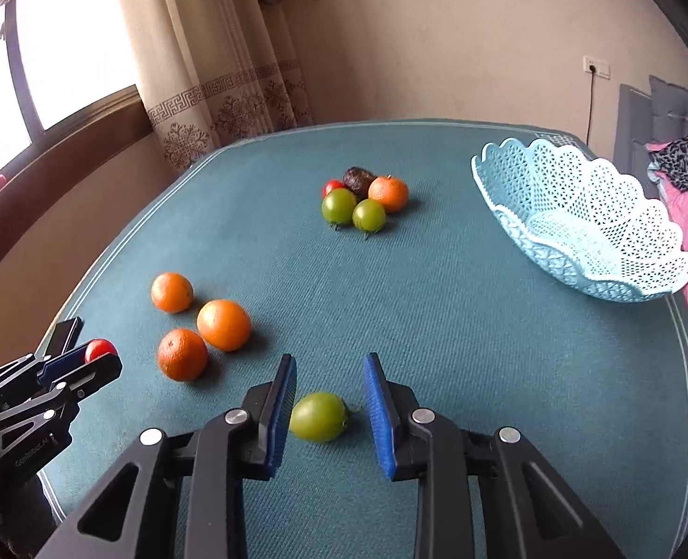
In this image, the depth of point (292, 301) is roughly 0.224 m.
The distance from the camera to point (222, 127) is 0.742 m.
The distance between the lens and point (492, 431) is 0.129 m.
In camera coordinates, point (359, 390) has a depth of 0.166 m.
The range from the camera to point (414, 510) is 0.110 m.
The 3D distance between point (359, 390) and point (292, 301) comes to 0.092 m.
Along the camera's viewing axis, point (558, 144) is 0.361 m out.
